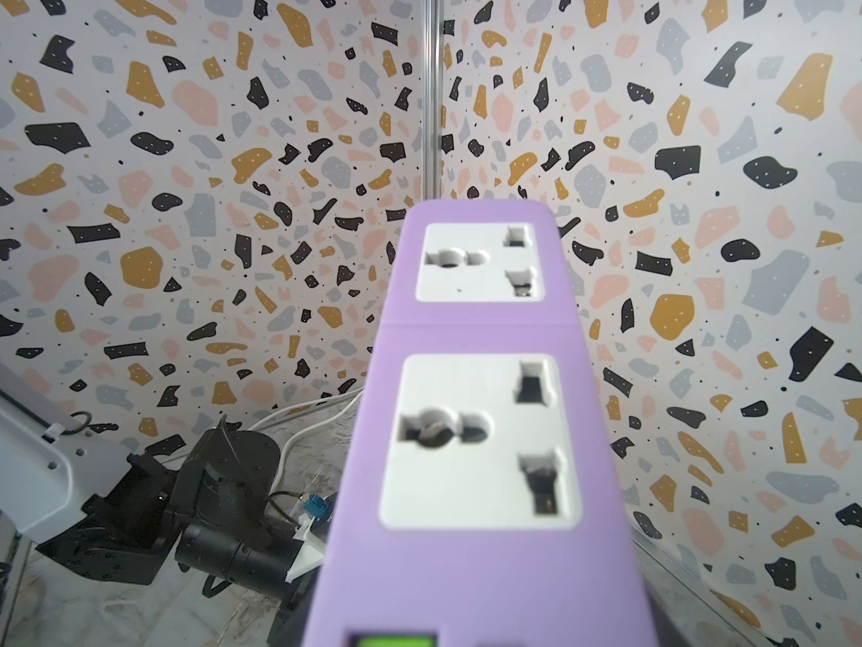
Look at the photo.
**Question:** How wide is the white plug at <481, 465> from the gripper's point of view? Use centimeters. Return JSON.
**Answer:** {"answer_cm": 3.2}

**Question:** distance camera the white plug at <481, 465>
Use centimeters. Return JSON.
**Answer:** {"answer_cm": 6.2}

